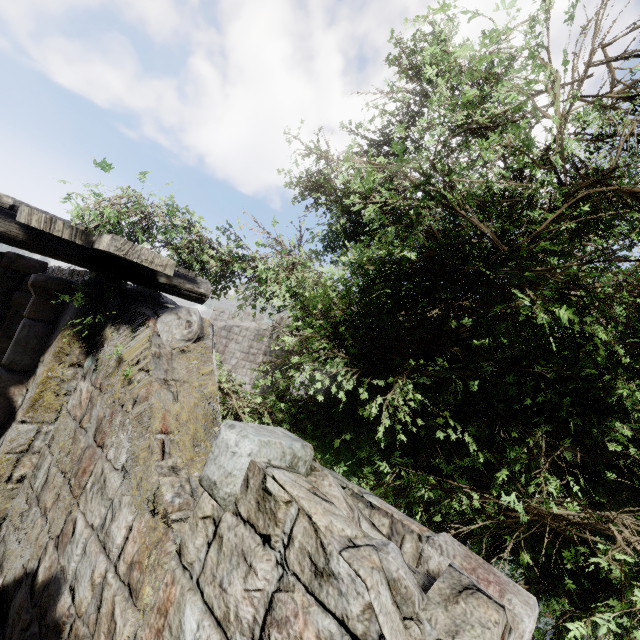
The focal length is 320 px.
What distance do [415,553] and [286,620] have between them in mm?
1068

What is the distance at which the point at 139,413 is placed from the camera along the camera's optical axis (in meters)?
2.90

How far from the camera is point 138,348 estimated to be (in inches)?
129

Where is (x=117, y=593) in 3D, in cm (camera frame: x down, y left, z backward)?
(186, 137, -217)

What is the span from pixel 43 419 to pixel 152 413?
6.94 ft

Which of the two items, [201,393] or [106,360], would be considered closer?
[201,393]

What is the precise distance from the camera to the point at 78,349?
155 inches

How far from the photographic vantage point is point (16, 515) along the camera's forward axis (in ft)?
11.7

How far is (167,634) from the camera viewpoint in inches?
55.8

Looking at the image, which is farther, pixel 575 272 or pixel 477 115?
pixel 477 115

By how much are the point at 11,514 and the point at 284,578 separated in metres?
4.35

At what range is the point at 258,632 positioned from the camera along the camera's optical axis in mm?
1173

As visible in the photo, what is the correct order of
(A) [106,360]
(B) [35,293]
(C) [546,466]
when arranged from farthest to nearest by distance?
1. (B) [35,293]
2. (A) [106,360]
3. (C) [546,466]

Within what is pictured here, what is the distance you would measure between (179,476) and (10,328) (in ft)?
24.5

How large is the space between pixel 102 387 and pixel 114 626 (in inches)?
88.4

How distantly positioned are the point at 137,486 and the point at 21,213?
255cm

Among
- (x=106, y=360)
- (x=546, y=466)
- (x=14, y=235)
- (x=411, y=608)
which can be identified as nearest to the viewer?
(x=411, y=608)

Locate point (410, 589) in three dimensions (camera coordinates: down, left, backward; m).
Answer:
(0.99, -0.33, -1.17)

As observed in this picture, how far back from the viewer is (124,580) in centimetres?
218

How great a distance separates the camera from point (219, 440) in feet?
5.46

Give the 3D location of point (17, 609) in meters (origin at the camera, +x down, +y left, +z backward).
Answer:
(2.59, 2.70, -2.86)

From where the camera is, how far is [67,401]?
382cm
